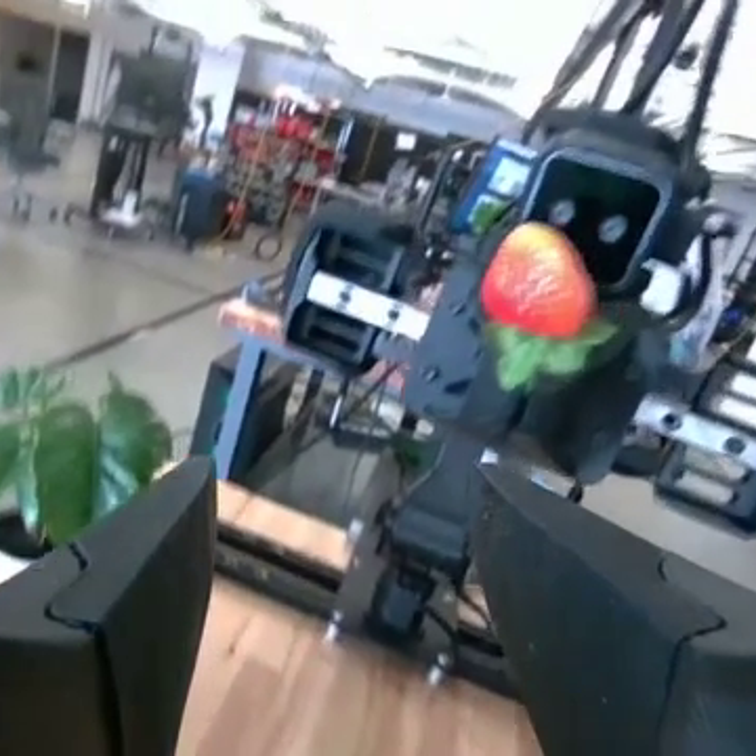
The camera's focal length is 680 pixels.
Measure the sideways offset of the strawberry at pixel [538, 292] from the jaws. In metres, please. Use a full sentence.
The off-center distance of the strawberry at pixel [538, 292] from the gripper centerline is 0.045 metres to the right.
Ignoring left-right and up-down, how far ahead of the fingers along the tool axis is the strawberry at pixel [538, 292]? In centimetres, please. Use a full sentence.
The approach-axis offset between the TCP and the strawberry at pixel [538, 292] is 4.7 centimetres.
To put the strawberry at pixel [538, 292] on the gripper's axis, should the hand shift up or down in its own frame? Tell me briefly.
Shift up.
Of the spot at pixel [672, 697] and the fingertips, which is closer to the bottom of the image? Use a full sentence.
The spot at pixel [672, 697] is closer to the bottom edge than the fingertips.
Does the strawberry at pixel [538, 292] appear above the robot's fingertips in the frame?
Yes.
